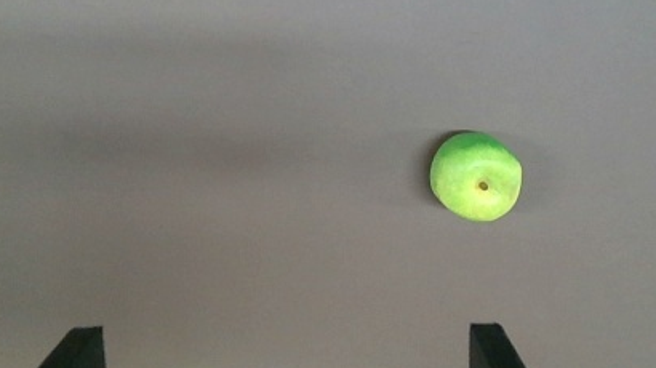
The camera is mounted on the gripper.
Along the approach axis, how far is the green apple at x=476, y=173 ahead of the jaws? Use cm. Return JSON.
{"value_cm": 38.1}

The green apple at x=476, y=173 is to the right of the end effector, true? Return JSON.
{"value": true}

